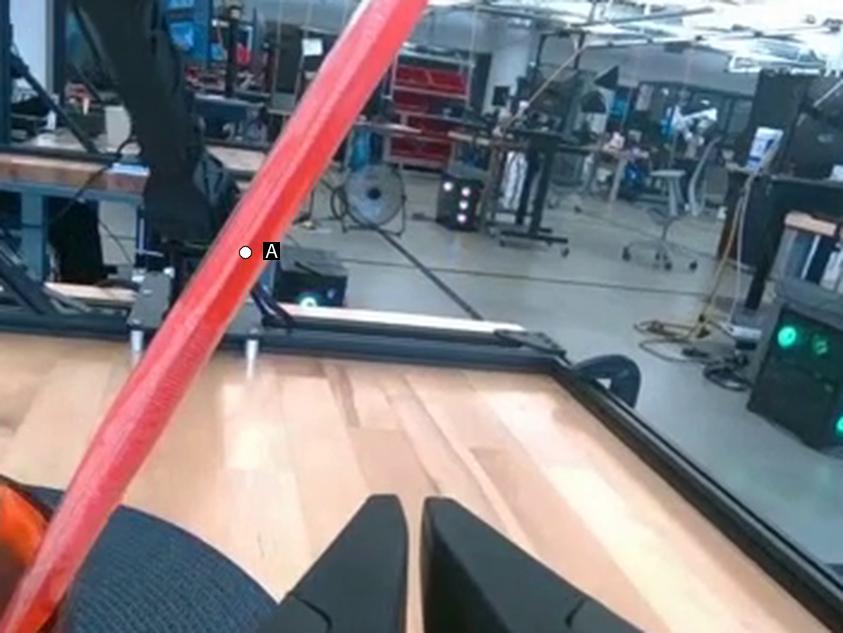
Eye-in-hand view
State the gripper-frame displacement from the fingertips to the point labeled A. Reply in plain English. 2 cm left, 4 cm up and 0 cm back from the fingertips.
